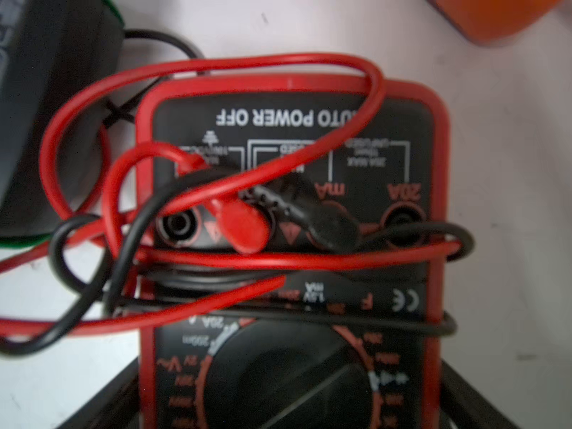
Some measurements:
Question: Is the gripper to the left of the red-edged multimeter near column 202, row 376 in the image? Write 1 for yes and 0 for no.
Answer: 0

